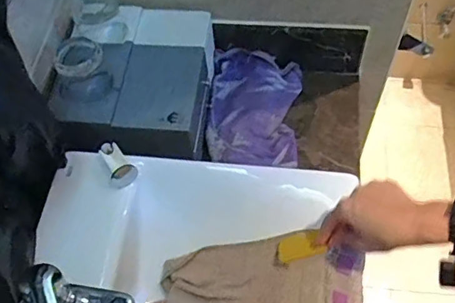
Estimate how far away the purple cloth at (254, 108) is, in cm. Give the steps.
Edge pixels: (253, 52), (253, 166)
Real span ≈ 20.6 cm
Span in the image = 166 - 52 = 114 px
Focal length ≈ 490 px
Distance from the camera = focal length · real span / span in the image = 490 · 20.6 / 114 = 88.5 cm
